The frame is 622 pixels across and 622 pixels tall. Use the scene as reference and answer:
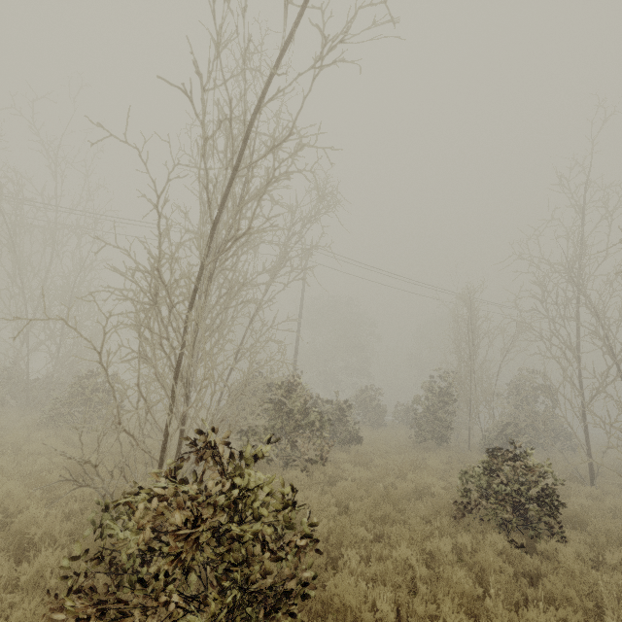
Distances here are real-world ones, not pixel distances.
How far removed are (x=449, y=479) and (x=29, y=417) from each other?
1742 centimetres

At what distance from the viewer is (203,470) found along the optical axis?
3.21 meters

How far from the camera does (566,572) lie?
525cm

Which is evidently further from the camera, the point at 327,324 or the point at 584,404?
the point at 327,324

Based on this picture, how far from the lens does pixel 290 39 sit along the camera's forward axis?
3.87 metres

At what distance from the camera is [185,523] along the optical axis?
225 cm

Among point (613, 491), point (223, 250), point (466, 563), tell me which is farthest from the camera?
point (613, 491)

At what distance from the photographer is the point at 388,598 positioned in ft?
14.5

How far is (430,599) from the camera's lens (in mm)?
4762

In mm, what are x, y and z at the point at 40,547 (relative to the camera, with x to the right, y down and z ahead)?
(-4280, 3742, 4918)

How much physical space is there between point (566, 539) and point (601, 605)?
230cm

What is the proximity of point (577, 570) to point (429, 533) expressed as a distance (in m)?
2.54

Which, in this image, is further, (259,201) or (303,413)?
(303,413)

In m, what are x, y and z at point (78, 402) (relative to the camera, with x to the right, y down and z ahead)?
(-9.73, 3.84, 13.00)

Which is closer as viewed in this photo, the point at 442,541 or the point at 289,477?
the point at 442,541

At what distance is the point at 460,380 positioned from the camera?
17.1 metres

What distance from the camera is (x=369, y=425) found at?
23172mm

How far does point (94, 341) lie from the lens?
62.1 feet

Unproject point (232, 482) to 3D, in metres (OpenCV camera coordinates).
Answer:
(-0.82, 1.79, 3.24)

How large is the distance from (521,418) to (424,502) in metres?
12.0

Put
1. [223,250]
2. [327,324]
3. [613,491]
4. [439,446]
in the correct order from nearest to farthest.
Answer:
1. [223,250]
2. [613,491]
3. [439,446]
4. [327,324]
